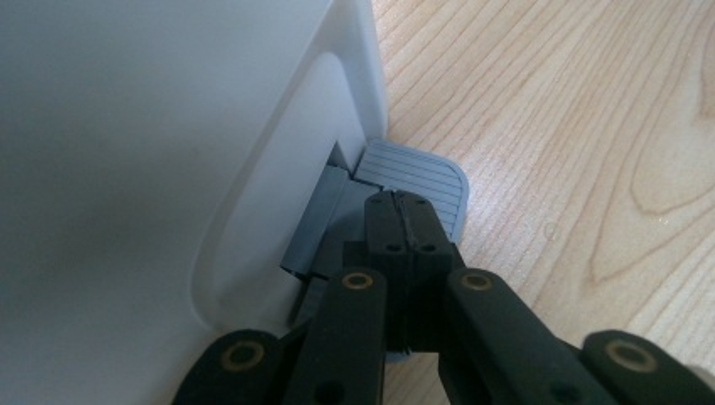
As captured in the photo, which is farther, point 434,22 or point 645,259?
point 434,22

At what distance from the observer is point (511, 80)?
142 mm

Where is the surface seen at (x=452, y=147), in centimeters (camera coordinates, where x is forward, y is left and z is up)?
(13.5, -3.5, 2.0)

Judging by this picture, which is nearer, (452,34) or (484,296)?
(484,296)

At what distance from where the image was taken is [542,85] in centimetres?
13.8

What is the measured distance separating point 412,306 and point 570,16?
0.469 feet

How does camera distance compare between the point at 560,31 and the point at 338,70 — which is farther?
the point at 560,31

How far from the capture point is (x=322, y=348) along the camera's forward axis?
0.174 ft

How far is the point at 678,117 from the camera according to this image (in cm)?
12.3

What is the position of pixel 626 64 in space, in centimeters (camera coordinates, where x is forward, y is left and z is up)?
(13.4, -9.9, 5.1)

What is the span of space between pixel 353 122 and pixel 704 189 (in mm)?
110

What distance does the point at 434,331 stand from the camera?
0.076 meters

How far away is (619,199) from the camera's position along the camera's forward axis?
116 millimetres

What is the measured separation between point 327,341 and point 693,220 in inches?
4.73

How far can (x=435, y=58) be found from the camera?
0.502 feet

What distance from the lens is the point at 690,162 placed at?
0.381 feet

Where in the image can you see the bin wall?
(167, 127)

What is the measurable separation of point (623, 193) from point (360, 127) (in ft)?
0.287
